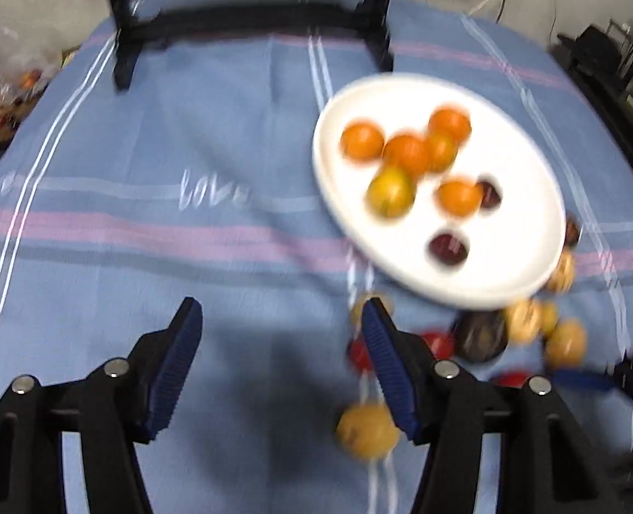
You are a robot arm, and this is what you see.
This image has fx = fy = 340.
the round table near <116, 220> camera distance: 240 millimetres
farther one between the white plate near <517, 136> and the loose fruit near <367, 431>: the white plate
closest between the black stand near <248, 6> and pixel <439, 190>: pixel <439, 190>
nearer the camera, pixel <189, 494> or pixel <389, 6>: pixel <189, 494>
